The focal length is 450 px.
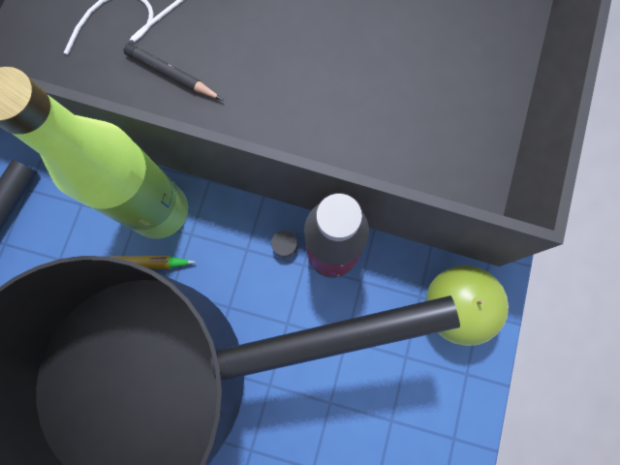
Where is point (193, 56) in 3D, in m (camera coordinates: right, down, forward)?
(-0.126, -0.190, 0.495)

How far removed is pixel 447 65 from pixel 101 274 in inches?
15.86

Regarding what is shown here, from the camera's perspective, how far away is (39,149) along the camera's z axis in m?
0.271

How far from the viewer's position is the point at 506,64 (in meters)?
0.485

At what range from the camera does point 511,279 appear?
440 millimetres

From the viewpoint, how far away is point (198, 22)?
50.3cm

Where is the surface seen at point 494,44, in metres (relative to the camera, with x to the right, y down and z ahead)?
(0.201, -0.206, 0.491)

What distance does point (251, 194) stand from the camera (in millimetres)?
464

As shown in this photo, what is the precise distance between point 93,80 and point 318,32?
0.811 feet

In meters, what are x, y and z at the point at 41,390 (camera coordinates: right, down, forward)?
(-0.247, 0.146, 0.424)

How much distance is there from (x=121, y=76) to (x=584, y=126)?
0.447 m

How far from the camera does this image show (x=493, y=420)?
0.413 metres

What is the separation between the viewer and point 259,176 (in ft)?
1.315

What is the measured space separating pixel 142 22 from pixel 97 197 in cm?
27.9

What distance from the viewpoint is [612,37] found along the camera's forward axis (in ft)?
5.017

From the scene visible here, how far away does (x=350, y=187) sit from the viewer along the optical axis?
351 millimetres

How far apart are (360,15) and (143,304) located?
1.251ft

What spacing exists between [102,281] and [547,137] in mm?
418
